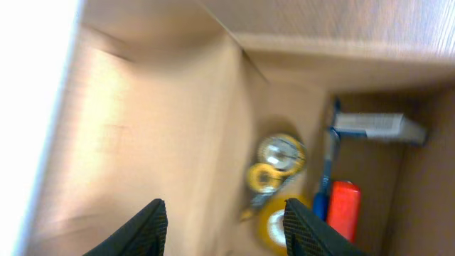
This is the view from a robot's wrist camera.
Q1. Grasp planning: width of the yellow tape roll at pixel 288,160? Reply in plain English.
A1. In reality, the yellow tape roll at pixel 288,160 is 2 in wide.

